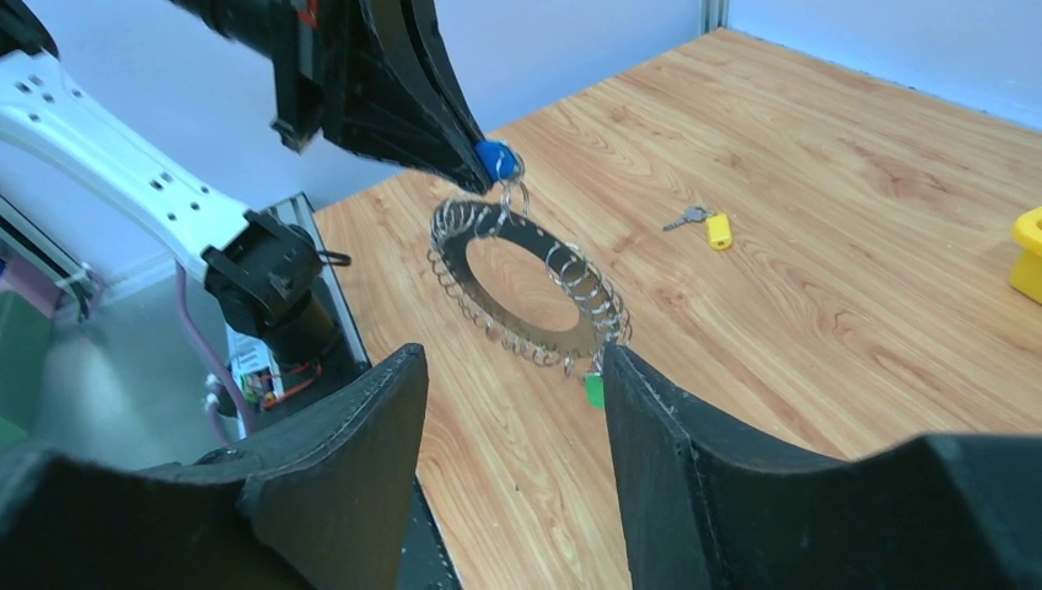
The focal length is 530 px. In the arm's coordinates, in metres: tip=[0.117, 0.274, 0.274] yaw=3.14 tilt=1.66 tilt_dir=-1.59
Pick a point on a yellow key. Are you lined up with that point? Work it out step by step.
Yellow key: pixel (710, 229)
Where the gripper would land, going straight down: below the image
Gap right in the image ≈ 0.153 m
Gap up in the image ≈ 0.330 m
Image right, in the arm's axes = (cos(yaw), sin(yaw)) = (cos(3.14), sin(3.14)) = (-1.000, 0.002)
Image up, in the arm's axes = (-sin(yaw), cos(yaw)) = (-0.002, -1.000)
Move = gap right × image right + gap up × image up = 0.153 × (-1.000, 0.002) + 0.330 × (-0.002, -1.000) = (-0.154, -0.330) m
Target = tip + move = (0.117, 0.274) + (-0.154, -0.330) = (-0.037, -0.056) m
Length of the move = √((-0.154)² + (-0.330)²) = 0.364 m
Lined up (within 0.02 m)? 0.364 ≥ 0.02, so no
